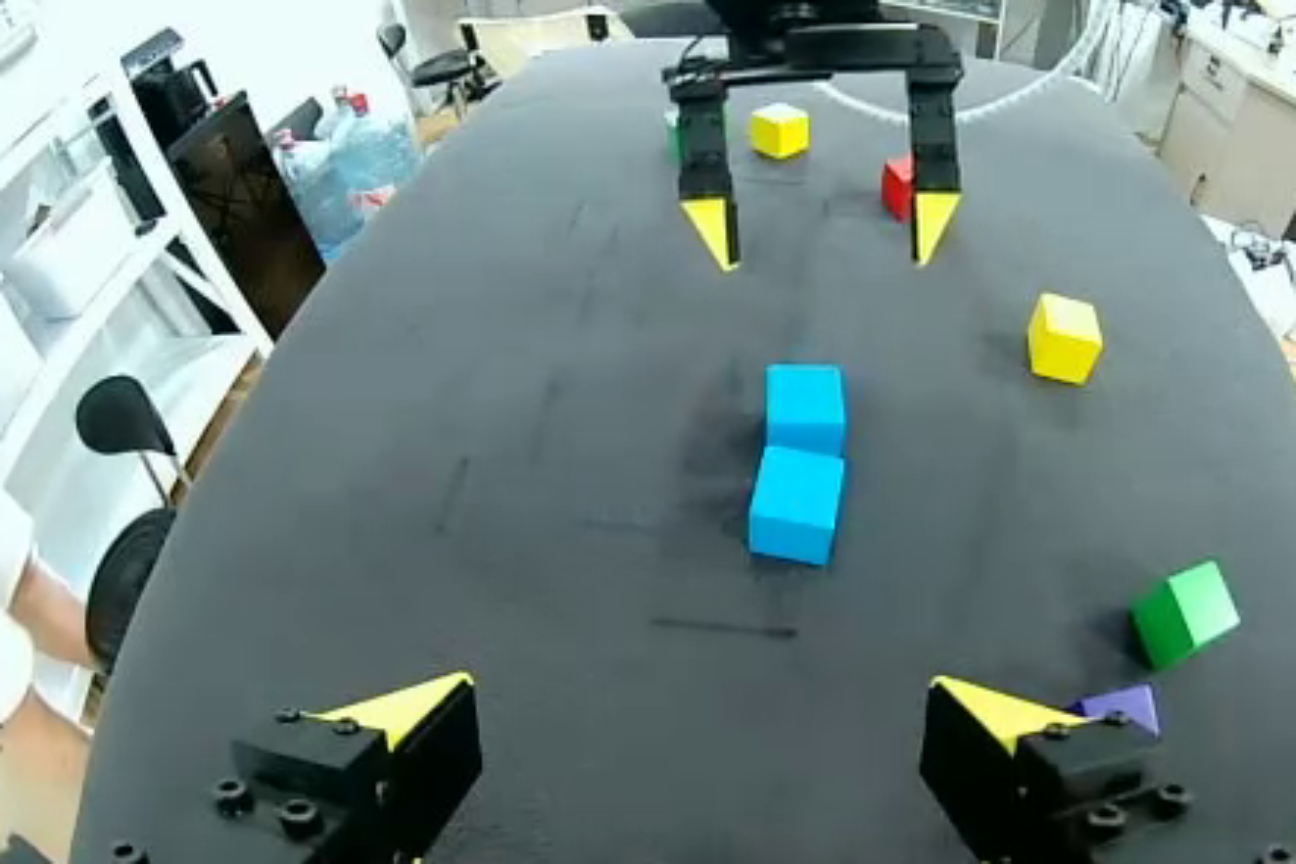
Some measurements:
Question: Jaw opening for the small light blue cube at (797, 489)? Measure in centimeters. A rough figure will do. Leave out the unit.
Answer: 3

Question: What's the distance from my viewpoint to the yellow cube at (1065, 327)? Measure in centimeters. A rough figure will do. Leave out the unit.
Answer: 25

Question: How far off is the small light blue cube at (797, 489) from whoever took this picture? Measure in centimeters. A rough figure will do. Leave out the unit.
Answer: 22

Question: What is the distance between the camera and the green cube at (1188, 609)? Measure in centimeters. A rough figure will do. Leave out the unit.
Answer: 17

